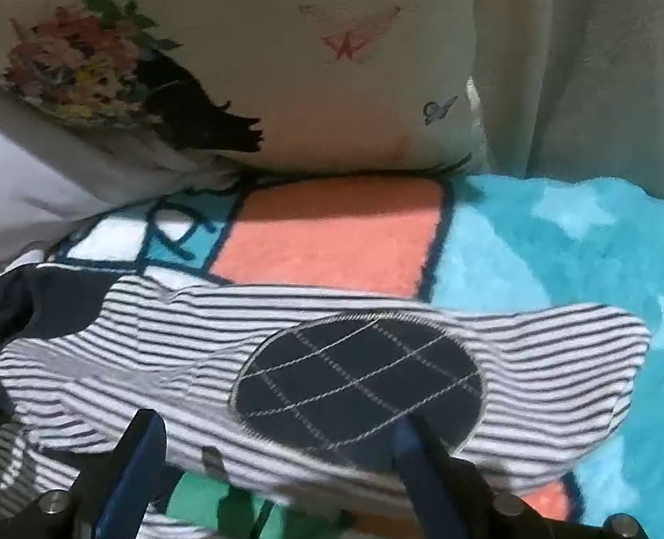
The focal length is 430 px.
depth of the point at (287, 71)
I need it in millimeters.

197

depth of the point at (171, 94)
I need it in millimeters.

211

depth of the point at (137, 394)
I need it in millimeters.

184

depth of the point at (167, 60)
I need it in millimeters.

187

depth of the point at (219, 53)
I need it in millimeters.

184

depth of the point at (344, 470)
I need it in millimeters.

149

